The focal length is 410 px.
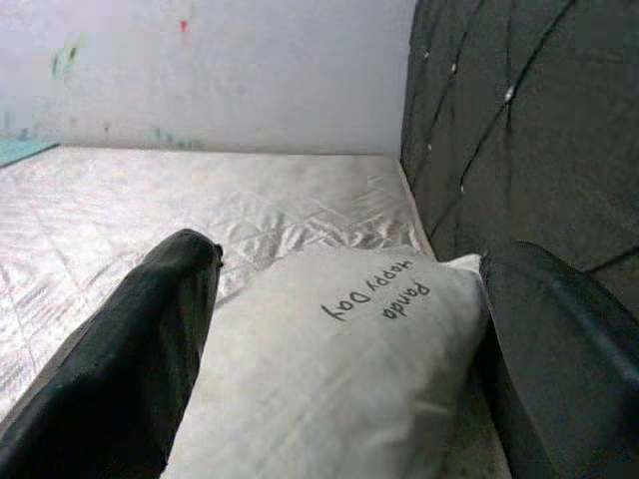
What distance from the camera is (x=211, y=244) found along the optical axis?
9.5 cm

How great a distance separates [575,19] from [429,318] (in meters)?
0.32

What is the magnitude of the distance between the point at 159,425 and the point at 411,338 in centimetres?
37.6

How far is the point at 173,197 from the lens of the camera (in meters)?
1.09

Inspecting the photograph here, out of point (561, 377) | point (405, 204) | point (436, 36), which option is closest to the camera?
point (561, 377)

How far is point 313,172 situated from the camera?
1.26 metres

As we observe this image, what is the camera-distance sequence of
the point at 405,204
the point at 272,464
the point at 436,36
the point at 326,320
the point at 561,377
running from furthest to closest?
the point at 405,204 > the point at 436,36 > the point at 326,320 > the point at 272,464 > the point at 561,377

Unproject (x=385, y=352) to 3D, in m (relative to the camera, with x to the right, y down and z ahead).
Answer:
(0.062, 0.112, 0.393)

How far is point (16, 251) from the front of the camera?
0.85 m

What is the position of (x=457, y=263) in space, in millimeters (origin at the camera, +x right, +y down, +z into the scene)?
(187, 38, 560)

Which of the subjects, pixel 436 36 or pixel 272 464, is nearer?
pixel 272 464

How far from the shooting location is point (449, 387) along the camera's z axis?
41.6 centimetres

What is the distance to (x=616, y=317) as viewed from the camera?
0.07 m

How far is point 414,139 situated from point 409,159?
71mm

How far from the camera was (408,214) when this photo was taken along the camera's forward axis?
1.01 metres

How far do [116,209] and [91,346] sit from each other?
1086mm

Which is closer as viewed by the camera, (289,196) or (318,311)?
(318,311)

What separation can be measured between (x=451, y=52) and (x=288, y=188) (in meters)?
0.56

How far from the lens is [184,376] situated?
3.13 inches

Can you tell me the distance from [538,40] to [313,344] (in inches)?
15.29

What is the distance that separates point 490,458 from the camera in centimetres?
46.3

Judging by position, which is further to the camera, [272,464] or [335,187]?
[335,187]

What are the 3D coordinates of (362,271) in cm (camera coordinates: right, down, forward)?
(5.1, 4.4, 50.6)
